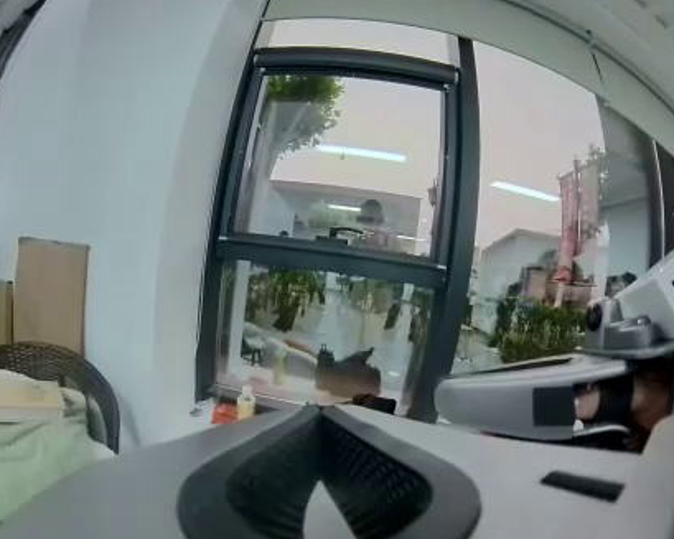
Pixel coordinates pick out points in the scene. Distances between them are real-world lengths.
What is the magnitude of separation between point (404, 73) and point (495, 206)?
650mm

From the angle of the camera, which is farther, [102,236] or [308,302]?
[308,302]

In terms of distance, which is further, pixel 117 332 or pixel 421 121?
pixel 421 121

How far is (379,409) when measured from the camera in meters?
0.68

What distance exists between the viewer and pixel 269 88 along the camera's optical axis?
0.93m

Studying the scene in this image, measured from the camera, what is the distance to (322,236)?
93.2 cm

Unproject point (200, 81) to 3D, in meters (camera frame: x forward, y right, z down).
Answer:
(0.631, -0.422, -0.612)

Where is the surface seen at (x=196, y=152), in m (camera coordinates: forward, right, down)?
(0.706, -0.448, -0.389)

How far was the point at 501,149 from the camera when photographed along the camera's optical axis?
0.89 metres

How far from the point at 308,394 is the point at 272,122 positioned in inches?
45.73

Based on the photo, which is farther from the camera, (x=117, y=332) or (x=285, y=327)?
(x=285, y=327)

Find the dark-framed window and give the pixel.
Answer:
(355,216)

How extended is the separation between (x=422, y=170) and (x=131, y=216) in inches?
40.41

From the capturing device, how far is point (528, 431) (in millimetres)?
89

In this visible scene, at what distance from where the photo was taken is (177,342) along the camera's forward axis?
28.43 inches

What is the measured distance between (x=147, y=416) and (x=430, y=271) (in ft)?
3.62

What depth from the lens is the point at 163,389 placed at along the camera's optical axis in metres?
0.65

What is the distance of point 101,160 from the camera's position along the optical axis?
628 mm
